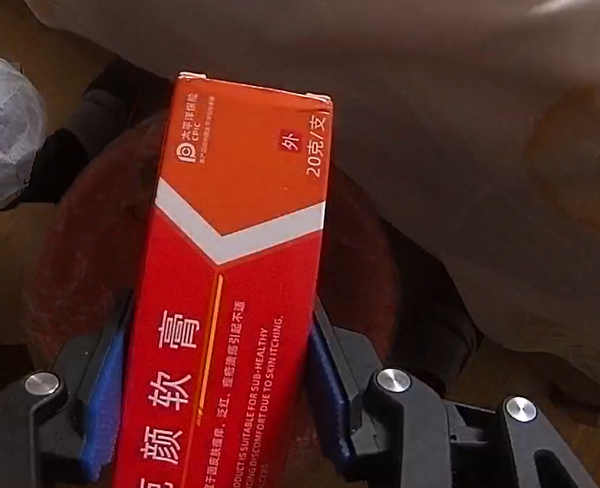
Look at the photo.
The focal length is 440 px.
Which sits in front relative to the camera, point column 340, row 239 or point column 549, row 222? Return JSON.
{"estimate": "point column 549, row 222"}

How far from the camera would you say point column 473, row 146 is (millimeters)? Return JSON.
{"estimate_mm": 162}

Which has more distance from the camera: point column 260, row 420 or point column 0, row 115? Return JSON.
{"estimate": "point column 0, row 115"}

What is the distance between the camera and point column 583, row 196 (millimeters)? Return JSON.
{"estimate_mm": 141}

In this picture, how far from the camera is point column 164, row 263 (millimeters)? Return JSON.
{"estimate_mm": 95}

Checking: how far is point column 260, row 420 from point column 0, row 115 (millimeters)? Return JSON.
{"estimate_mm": 141}

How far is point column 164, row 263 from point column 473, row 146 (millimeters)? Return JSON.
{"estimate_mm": 126}

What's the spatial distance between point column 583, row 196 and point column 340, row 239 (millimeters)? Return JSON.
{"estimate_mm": 240}

